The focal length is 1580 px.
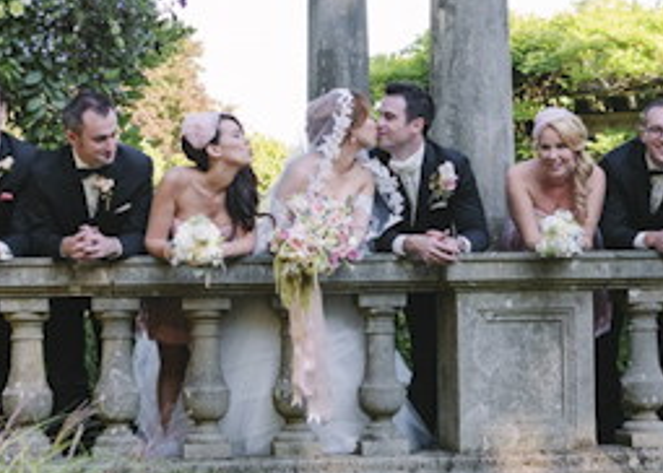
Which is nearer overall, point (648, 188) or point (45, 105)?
point (648, 188)

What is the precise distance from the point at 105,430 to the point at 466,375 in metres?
1.23

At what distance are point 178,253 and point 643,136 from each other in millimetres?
1945

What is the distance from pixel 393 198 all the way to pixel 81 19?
2665 millimetres

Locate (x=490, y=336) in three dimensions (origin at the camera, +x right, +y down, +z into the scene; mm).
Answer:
(538, 339, 5402)

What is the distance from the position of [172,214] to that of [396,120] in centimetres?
95

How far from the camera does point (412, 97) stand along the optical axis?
236 inches

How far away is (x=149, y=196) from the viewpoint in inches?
223

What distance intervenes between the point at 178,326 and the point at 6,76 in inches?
104

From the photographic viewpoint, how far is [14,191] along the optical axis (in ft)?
18.7

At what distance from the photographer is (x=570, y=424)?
544cm

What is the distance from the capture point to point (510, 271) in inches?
210

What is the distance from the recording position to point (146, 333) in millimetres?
5872

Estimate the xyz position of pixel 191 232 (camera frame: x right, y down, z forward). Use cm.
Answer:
(-46, -1, 512)

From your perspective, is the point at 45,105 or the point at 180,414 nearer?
the point at 180,414

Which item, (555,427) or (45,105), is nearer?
(555,427)

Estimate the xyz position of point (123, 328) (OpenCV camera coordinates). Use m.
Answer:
(-0.69, 0.31, 5.27)

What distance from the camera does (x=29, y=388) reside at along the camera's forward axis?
5.20 meters

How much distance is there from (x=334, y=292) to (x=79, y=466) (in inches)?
50.0

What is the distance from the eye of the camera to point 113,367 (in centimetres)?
524

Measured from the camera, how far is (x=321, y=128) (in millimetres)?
5949
